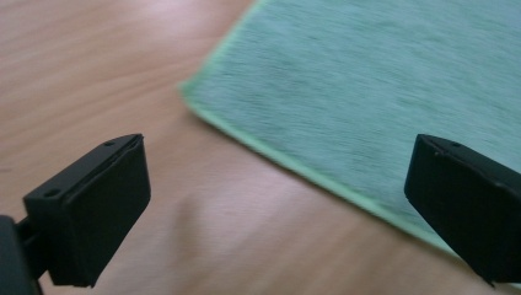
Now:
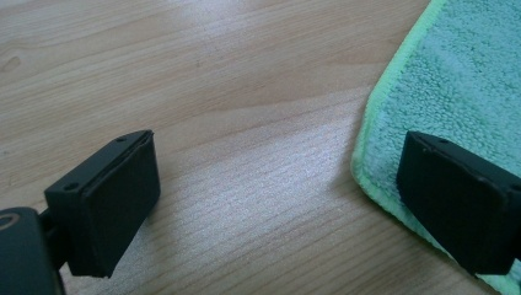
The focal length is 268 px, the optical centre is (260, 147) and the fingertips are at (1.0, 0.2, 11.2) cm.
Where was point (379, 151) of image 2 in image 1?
[211, 88]
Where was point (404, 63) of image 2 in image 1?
[240, 30]
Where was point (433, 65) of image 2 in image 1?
[259, 30]
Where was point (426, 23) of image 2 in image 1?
[262, 3]
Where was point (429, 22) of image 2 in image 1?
[264, 2]
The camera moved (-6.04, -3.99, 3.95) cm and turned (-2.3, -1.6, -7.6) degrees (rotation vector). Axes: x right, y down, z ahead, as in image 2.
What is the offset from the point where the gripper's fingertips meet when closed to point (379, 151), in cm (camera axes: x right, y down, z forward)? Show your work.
Match in image 1: (211, 88)
Lens distortion: small
Corrected for the turn = (211, 88) rotated by (2.3, 1.6, 7.6) degrees = (227, 71)
Disparity in x = 227 - 379 = -152 px
Pixels from centre = 227 - 260 = -33 px
Depth = (focal length * move right - pixels from centre * move ahead) / disparity = (268 * (-6.04) - (-33) * 3.95) / (-152) = (-1618.72 - (-130.35)) / (-152) = -1488.37 / (-152) = 9.8 cm
Right of the camera = (x - centre x) * depth / focal length = (379 - 260) * 9.8 / 268 = 4.4 cm
Down from the camera = (y - centre y) * depth / focal length = (151 - 147) * 9.8 / 268 = 0.1 cm
Offset = (right, down, depth) - fingertips = (4.4, 0.1, 9.8) - (1.0, 0.2, 11.2) = (3.4, -0.1, -1.4) cm
Between the fingers? maybe
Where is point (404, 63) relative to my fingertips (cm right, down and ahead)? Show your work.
Match in image 1: (240, 30)
Lens distortion: small
Corrected for the turn = (240, 30) rotated by (2.3, 1.6, 7.6) degrees = (264, 16)
Disparity in x = 264 - 404 = -140 px
Pixels from centre = 264 - 260 = 4 px
Depth = (focal length * move right - pixels from centre * move ahead) / disparity = (268 * (-6.04) - 4 * 3.95) / (-140) = (-1618.72 - 15.8) / (-140) = -1634.52 / (-140) = 11.7 cm
Right of the camera = (x - centre x) * depth / focal length = (404 - 260) * 11.7 / 268 = 6.3 cm
Down from the camera = (y - centre y) * depth / focal length = (63 - 147) * 11.7 / 268 = -3.7 cm
Offset = (right, down, depth) - fingertips = (6.3, -3.7, 11.7) - (1.0, 0.2, 11.2) = (5.3, -3.9, 0.5) cm
Between the fingers? no
